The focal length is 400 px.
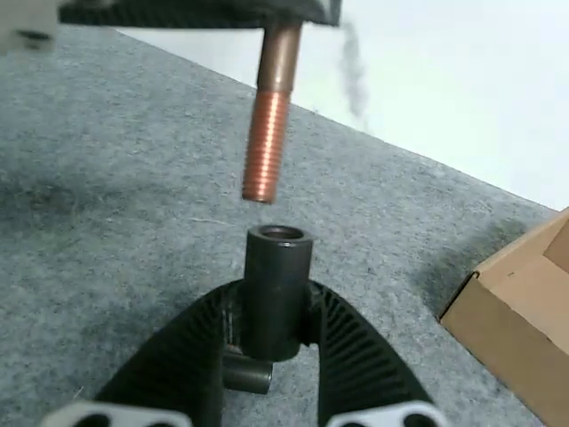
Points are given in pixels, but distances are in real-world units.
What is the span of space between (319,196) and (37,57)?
0.365 meters

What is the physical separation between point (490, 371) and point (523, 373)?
0.022 metres

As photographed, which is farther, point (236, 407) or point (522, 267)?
point (522, 267)

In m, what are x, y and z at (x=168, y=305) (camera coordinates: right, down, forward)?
(-0.075, 0.054, 0.237)

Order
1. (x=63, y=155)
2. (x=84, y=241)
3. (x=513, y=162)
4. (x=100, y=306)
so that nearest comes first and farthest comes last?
(x=100, y=306)
(x=84, y=241)
(x=63, y=155)
(x=513, y=162)

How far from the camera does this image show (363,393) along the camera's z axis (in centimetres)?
8.1

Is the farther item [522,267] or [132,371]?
[522,267]

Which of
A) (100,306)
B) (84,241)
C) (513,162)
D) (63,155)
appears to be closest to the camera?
(100,306)

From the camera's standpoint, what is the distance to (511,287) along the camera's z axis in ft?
1.013

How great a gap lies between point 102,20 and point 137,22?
1.0cm

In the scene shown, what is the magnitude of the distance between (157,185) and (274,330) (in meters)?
0.242

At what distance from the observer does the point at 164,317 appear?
231 mm

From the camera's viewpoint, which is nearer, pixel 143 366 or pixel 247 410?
pixel 143 366

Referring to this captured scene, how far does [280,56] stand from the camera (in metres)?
0.098

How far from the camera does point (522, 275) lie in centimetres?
32.3

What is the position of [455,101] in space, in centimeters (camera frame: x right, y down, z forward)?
(16.3, -11.4, 41.0)

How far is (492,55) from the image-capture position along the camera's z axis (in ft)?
1.236

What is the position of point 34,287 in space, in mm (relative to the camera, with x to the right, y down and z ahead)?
(-148, 42, 228)

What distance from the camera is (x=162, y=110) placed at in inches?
16.30

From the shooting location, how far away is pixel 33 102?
377 millimetres

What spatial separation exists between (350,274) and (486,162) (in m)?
0.234

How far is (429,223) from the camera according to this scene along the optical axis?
14.02 inches

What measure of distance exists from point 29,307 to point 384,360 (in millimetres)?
209
